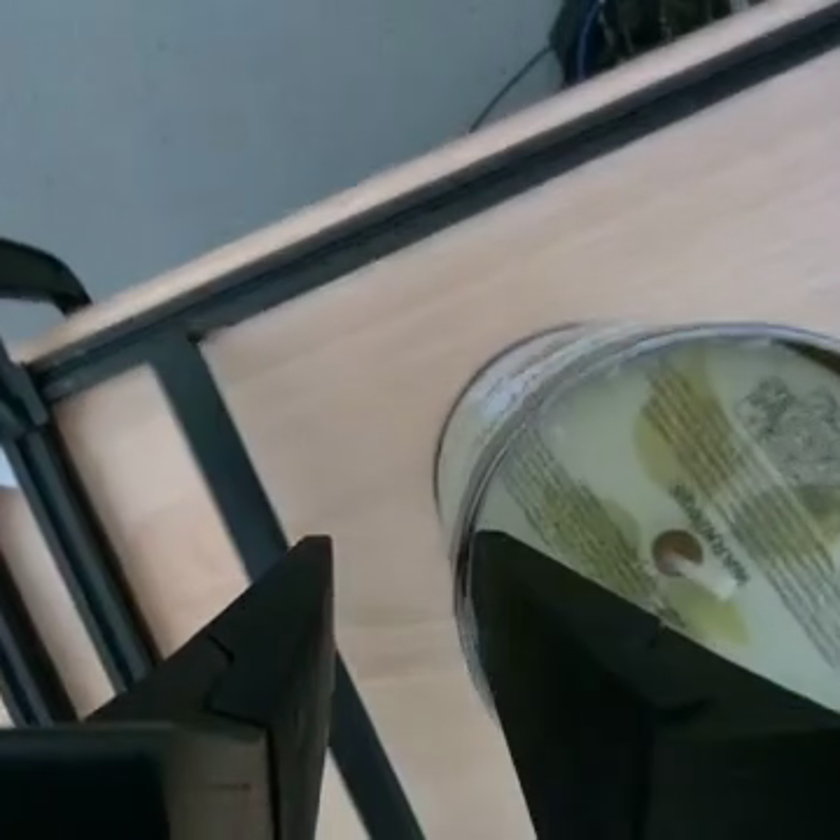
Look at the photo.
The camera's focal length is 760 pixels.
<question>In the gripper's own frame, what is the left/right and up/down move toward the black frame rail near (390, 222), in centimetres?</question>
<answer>right: 0.6; up: 3.9</answer>
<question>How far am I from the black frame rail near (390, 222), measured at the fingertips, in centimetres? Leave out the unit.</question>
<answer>10.6</answer>
